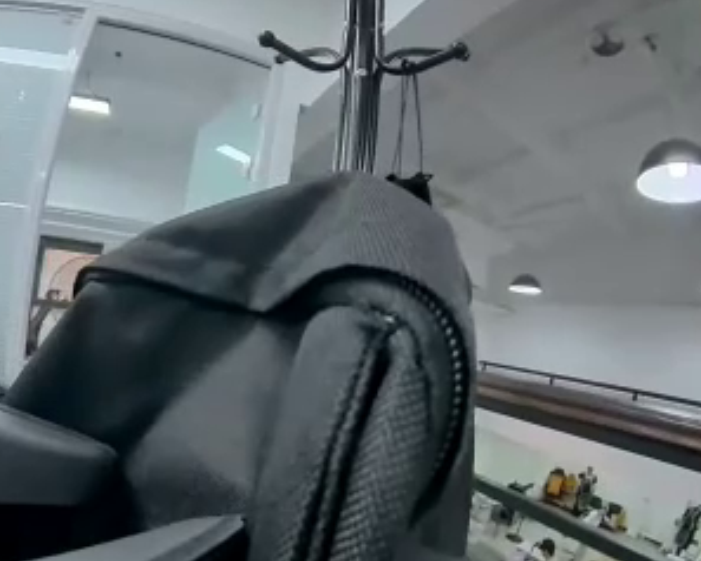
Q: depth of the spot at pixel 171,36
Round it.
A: around 138 centimeters
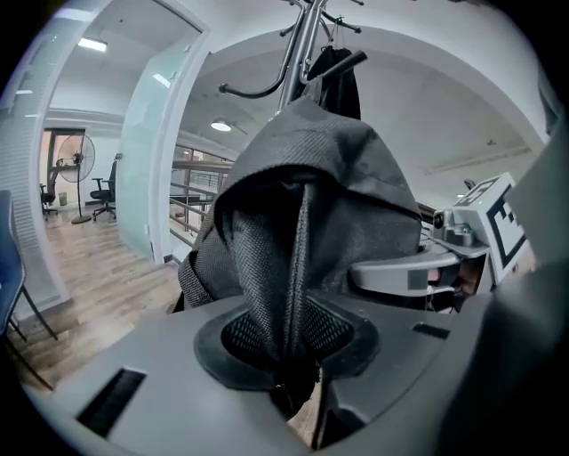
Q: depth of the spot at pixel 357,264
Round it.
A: around 13 centimeters
